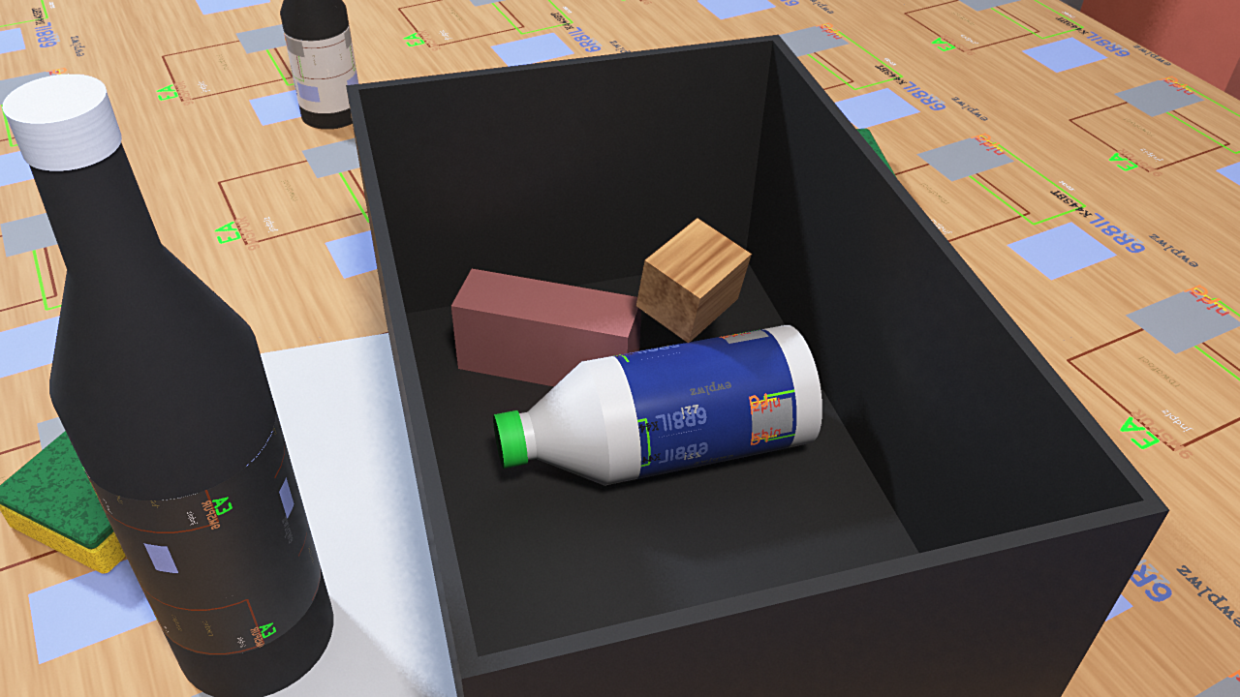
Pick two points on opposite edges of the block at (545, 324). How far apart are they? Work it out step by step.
Physical size ≈ 6.2 cm
Edge pixels: (536, 382), (553, 283)
Apparent size = √((553 - 536)² + (382 - 283)²) = 100 px
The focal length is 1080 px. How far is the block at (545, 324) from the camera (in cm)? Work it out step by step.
Depth = focal length · physical size / apparent size = 1080 · 6.2 / 100 = 67.0 cm
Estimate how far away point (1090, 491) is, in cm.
42.8
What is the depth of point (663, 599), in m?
0.558
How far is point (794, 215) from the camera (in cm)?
66.8
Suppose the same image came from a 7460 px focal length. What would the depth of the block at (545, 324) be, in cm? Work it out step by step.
Depth = focal length · physical size / apparent size = 7460 · 6.2 / 100 = 462.5 cm
